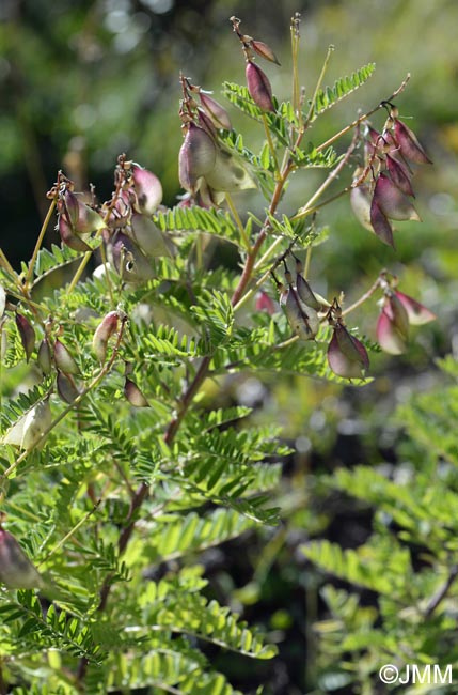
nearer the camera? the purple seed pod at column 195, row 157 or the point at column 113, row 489 the purple seed pod at column 195, row 157
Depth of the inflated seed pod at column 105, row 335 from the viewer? 19.6 inches
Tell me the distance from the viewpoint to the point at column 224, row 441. 22.1 inches
